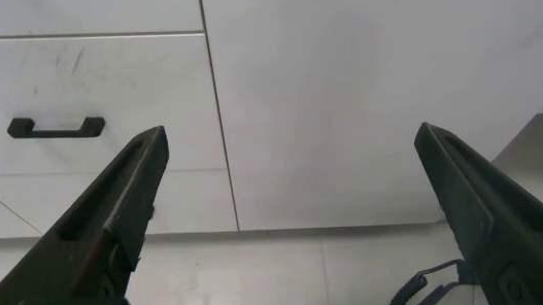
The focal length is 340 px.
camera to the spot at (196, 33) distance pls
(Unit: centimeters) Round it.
30cm
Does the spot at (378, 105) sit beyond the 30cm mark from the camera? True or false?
true
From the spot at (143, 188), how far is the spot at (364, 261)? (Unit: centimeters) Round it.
71cm
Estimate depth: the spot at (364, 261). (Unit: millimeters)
732mm
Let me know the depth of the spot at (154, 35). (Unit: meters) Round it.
0.30m
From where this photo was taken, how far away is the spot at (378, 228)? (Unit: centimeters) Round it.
78cm
